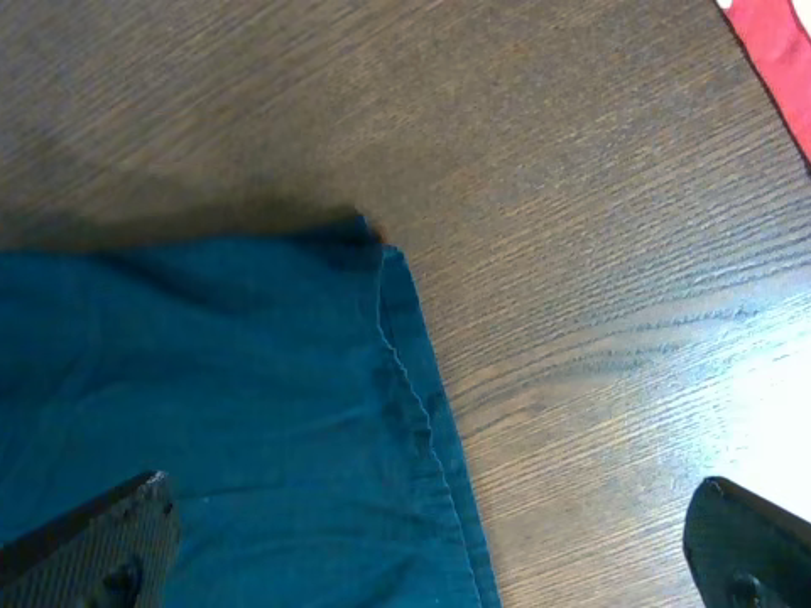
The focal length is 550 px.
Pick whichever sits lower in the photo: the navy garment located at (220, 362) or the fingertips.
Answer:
the fingertips
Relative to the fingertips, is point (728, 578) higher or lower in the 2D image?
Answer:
lower
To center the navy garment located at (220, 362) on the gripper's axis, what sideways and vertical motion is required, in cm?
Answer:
10.0 cm to the left and 6.1 cm down
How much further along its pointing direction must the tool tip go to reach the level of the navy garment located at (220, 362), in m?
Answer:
about 0.149 m
